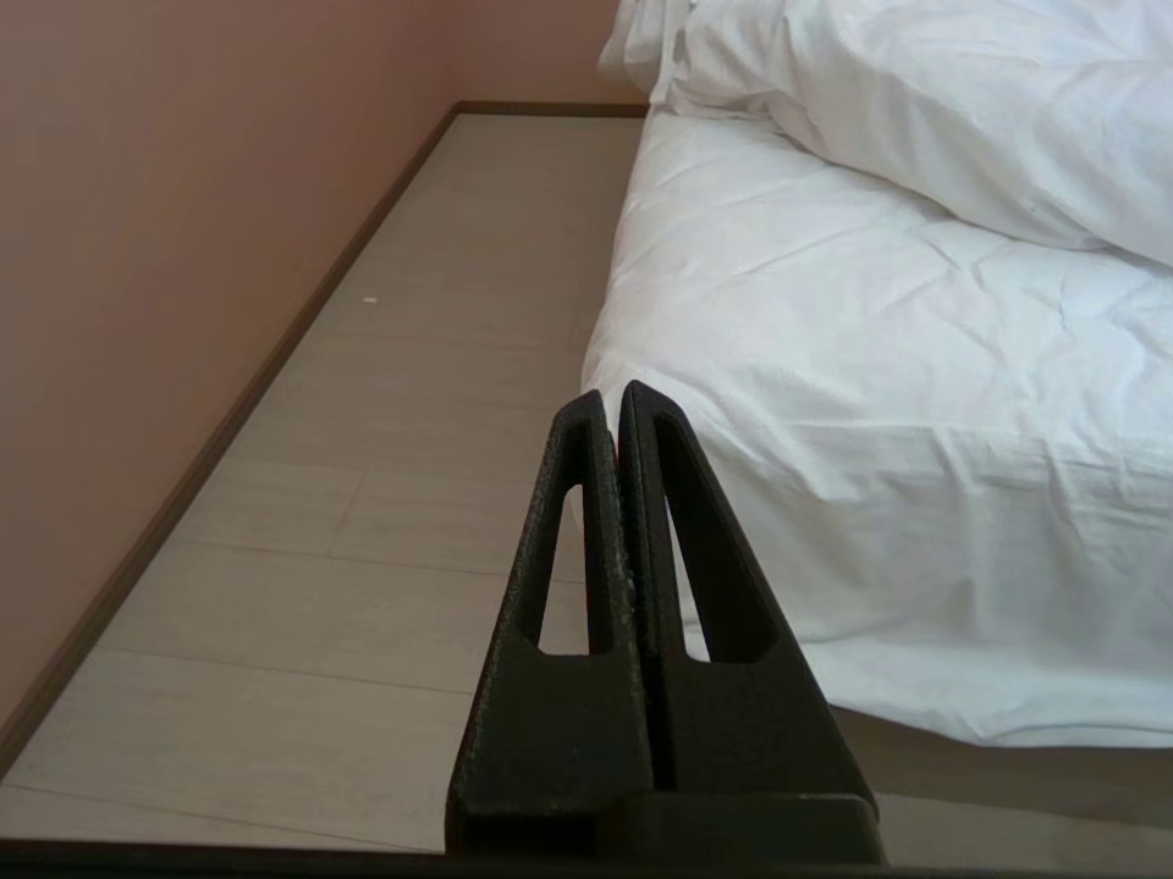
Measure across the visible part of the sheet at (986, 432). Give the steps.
Actual span ~ 40.9 cm
Endpoints: (895, 721), (1045, 248)
Span in the image = sqrt((1045 - 895)**2 + (721 - 248)**2) = 496 px
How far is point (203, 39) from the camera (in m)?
1.263
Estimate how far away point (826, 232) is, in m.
0.702
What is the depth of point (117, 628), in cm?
110.7
